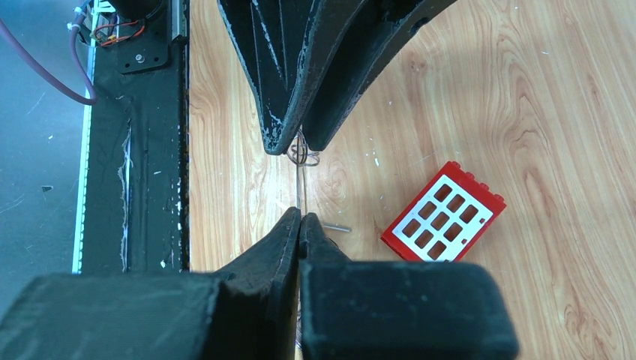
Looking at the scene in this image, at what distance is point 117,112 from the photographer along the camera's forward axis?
1.311ft

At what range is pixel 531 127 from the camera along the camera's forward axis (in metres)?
0.33

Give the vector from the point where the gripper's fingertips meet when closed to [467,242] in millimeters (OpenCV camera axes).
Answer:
(139, 38, 129)

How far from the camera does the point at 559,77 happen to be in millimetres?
338

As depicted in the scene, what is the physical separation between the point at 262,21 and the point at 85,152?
37.2 cm

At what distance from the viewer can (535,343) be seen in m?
0.28

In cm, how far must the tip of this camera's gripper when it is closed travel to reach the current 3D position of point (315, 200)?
19.1

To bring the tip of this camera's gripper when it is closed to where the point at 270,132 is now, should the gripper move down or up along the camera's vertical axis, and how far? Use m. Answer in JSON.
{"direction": "up", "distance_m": 0.040}

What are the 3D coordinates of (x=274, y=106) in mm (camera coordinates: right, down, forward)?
(-18, -32, 145)

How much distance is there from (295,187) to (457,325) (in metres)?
0.32

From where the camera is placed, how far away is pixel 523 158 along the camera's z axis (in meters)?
0.32

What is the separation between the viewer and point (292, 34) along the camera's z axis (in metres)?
0.12

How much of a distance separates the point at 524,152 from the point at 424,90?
0.12 meters

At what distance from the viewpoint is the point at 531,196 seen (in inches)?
12.31

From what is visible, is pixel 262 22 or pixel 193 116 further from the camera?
pixel 193 116

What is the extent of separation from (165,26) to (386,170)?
0.34m

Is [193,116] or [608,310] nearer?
[608,310]

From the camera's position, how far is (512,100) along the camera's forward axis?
1.113 feet

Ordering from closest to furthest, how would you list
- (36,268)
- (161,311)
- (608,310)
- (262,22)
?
(161,311)
(262,22)
(608,310)
(36,268)

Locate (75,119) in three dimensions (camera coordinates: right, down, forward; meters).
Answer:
(-0.306, -0.075, 0.407)

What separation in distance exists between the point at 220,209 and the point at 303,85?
0.841 ft

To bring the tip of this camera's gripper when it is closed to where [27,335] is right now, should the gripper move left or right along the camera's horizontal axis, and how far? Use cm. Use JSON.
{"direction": "left", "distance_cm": 2.1}

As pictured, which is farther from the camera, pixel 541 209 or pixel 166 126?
pixel 166 126

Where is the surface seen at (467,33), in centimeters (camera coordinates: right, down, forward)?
(17.5, -16.6, 36.5)

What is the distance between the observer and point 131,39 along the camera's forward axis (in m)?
0.42

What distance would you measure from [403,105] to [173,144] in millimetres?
270

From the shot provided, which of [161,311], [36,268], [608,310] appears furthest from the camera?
[36,268]
